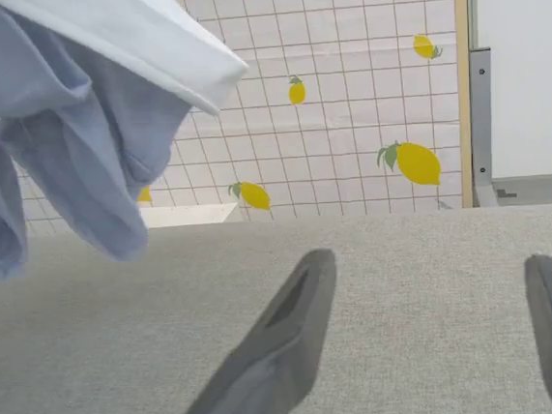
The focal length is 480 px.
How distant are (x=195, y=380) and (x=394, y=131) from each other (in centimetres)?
68.0

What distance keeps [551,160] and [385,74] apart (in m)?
0.47

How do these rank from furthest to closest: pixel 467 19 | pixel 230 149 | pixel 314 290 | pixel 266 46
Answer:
1. pixel 230 149
2. pixel 266 46
3. pixel 467 19
4. pixel 314 290

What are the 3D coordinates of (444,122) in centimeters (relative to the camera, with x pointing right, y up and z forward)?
(29.9, 15.5, 82.1)

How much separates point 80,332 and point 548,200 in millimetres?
1009

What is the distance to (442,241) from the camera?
1.125 ft

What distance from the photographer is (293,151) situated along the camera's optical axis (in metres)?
0.94

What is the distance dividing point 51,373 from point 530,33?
95.0 cm

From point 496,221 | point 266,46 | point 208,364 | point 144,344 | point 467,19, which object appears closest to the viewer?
point 208,364

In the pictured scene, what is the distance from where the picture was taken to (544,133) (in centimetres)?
94.4

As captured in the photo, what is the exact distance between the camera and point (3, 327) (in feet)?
1.20

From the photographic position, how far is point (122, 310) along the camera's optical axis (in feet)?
1.16

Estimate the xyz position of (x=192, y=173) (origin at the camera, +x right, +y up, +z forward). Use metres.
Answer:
(-0.153, 0.065, 1.024)

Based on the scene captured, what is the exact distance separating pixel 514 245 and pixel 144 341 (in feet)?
0.83

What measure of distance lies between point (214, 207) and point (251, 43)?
1.106 feet

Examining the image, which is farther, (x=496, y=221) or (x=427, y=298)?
(x=496, y=221)

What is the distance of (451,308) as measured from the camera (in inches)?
10.69

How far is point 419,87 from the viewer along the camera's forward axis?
808 millimetres

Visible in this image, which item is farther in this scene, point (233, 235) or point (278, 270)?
point (233, 235)

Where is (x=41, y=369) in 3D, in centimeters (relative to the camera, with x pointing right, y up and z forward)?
(-13.1, -9.4, 31.6)

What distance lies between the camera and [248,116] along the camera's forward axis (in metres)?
0.93

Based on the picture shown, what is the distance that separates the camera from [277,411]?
0.08m

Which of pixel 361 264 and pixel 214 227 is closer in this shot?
pixel 361 264
